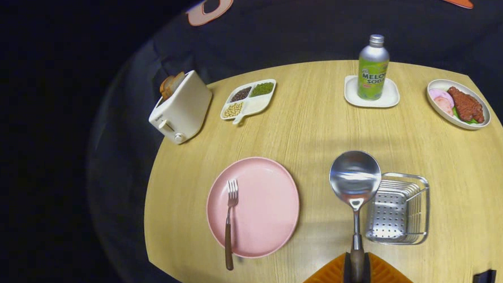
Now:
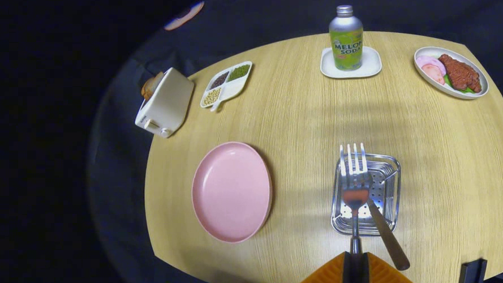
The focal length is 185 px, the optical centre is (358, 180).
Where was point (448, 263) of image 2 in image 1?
[461, 274]
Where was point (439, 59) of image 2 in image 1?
[448, 91]
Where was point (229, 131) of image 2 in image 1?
[252, 146]
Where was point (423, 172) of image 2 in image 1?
[438, 195]
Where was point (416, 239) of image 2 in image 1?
[433, 253]
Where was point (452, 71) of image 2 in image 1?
[460, 103]
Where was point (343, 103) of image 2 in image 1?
[366, 131]
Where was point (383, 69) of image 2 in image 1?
[401, 100]
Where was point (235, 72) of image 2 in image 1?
[258, 88]
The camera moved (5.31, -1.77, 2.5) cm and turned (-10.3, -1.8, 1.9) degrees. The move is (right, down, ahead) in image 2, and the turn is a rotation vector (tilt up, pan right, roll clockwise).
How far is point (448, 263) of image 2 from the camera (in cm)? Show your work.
Match in image 1: (461, 274)
Lens distortion: too large to triangulate
Depth ≈ 28.4 cm
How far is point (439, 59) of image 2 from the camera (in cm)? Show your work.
Match in image 1: (448, 91)
Lens distortion: too large to triangulate
Depth ≈ 31.1 cm
